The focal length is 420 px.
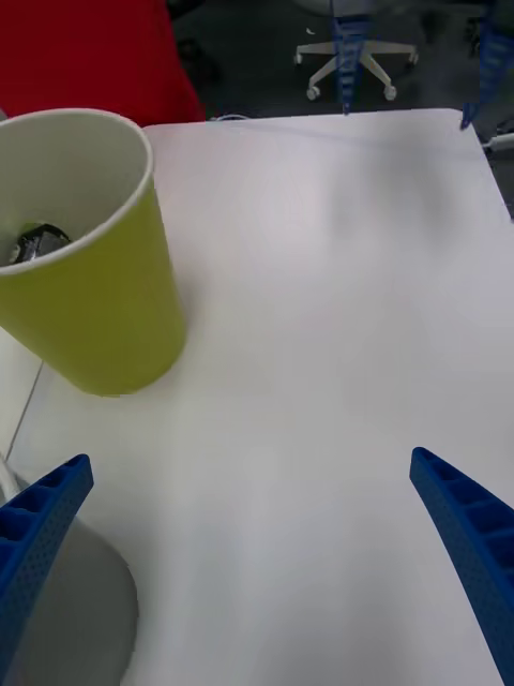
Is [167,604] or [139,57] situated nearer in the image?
[167,604]

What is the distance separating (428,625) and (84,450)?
35.3cm

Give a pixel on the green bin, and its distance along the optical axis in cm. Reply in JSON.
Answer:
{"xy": [96, 322], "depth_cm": 34.6}

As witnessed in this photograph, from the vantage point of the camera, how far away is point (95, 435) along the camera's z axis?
0.45 m

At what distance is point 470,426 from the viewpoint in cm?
41.6

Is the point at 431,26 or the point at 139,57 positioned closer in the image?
the point at 139,57

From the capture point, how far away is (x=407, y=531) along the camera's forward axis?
37.0 centimetres

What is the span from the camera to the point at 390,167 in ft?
2.12

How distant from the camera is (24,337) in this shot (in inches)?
13.71

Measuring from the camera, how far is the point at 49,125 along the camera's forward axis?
403 millimetres

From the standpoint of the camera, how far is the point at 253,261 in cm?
56.4

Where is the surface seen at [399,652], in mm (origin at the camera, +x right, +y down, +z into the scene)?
(112, 239, 325)

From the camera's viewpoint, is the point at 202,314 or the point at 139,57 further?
the point at 139,57

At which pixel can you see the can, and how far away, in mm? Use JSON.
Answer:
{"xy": [34, 242], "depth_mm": 434}

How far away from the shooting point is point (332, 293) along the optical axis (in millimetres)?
522

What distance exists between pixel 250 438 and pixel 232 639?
170 mm

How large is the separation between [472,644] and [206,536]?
9.01 inches

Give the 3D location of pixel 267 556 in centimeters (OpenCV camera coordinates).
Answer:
(1.0, 18.6, 36.9)

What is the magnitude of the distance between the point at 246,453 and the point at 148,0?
0.71 m
